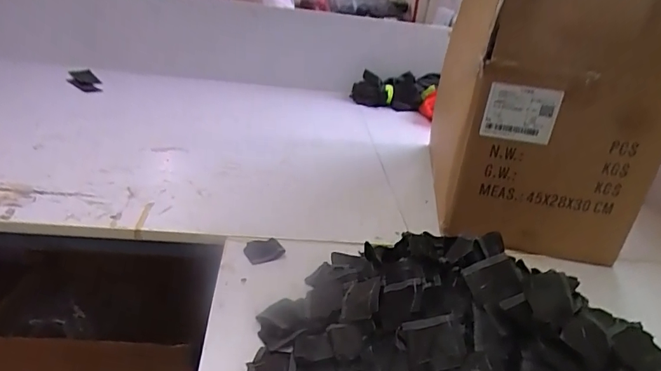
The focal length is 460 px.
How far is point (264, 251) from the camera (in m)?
0.677
